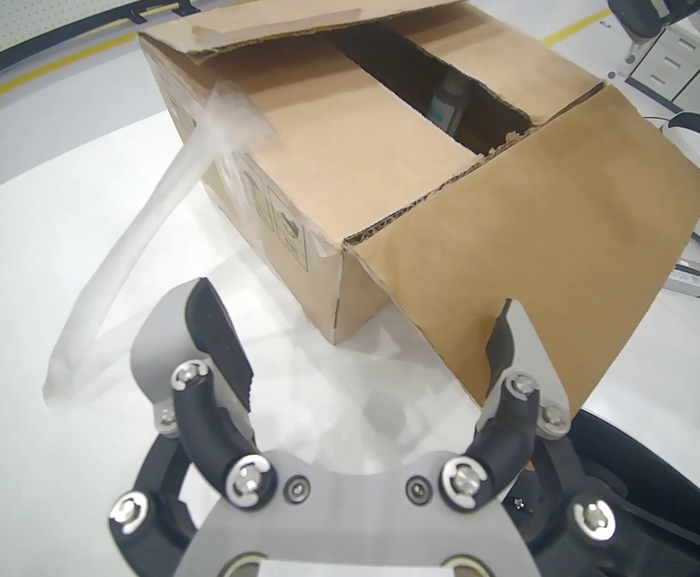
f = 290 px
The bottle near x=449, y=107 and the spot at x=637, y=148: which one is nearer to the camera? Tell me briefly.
The spot at x=637, y=148 sits closer.

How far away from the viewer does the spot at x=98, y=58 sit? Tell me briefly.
Its depth is about 152.5 centimeters.

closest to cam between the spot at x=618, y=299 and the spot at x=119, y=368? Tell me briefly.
The nearer one is the spot at x=618, y=299.

